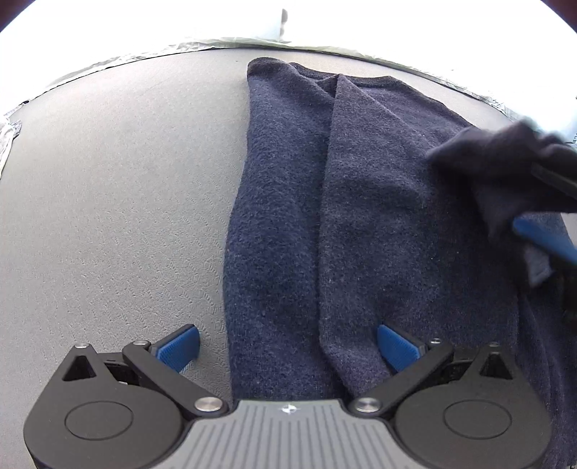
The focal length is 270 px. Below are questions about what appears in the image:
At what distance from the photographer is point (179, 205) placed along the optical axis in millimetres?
194

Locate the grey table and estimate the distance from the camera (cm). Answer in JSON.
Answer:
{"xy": [108, 217], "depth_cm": 18.4}

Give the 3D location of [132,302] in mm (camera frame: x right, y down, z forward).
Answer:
(-102, 26, 155)

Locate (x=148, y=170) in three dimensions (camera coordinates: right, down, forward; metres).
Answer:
(-0.125, -0.083, 0.210)

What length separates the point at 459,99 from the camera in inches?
14.95

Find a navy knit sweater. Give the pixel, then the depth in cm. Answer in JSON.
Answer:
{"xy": [325, 217], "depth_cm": 16.1}

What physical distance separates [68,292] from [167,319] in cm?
9.1

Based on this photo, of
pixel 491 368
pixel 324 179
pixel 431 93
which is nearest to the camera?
pixel 491 368

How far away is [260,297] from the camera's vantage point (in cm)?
13.3

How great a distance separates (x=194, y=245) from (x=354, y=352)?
124 mm

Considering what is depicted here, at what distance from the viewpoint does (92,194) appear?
19.5 centimetres

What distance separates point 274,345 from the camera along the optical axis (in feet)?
0.405

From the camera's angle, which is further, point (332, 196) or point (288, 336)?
point (332, 196)

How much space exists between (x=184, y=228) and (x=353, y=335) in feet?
0.443

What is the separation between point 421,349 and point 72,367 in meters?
0.133

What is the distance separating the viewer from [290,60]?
35.3 centimetres

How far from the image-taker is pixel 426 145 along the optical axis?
206 millimetres

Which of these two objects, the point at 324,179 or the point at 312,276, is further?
the point at 324,179

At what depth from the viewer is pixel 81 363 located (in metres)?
0.073
